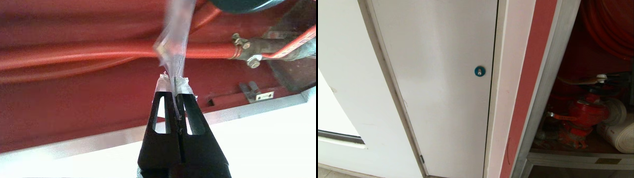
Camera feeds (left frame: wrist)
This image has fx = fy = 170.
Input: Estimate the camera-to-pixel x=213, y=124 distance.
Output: It's 272 millimeters away.
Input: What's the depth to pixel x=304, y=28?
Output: Looks like 327 millimeters.
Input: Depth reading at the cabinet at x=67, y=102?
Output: Its depth is about 249 millimeters.
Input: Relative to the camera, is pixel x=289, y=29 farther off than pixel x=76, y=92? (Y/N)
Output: Y
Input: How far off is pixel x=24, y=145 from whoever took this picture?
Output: 213 millimeters from the camera.
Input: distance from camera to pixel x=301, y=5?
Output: Pixel x=301, y=5 sits about 322 millimeters away.
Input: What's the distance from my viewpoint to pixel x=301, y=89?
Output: 344 millimeters, roughly.
